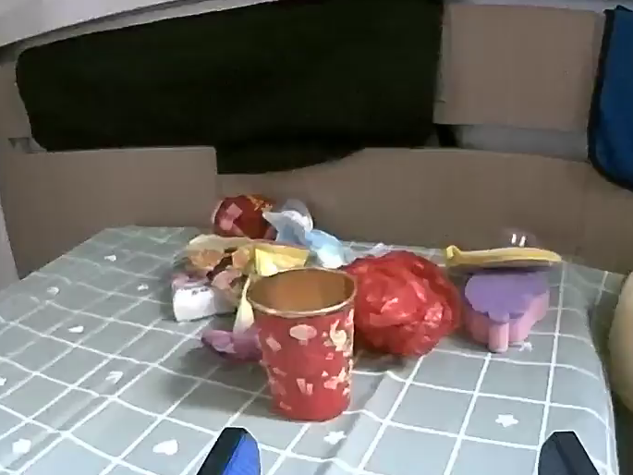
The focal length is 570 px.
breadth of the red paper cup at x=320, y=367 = 2 in.
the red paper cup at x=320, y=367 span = 4 in.
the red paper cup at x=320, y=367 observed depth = 13 in.
